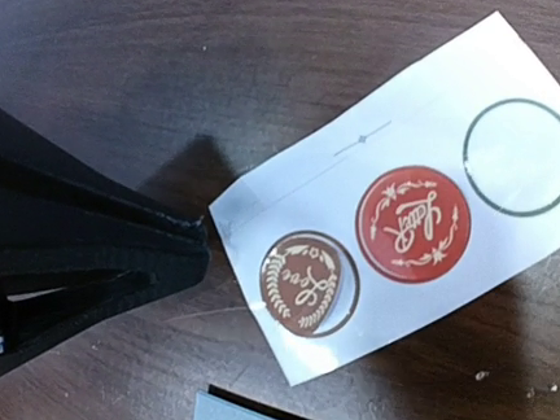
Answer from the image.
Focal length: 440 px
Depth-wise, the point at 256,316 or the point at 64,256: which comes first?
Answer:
point at 64,256
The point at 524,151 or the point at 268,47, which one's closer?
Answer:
point at 524,151
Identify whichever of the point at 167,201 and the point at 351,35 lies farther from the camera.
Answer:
point at 167,201
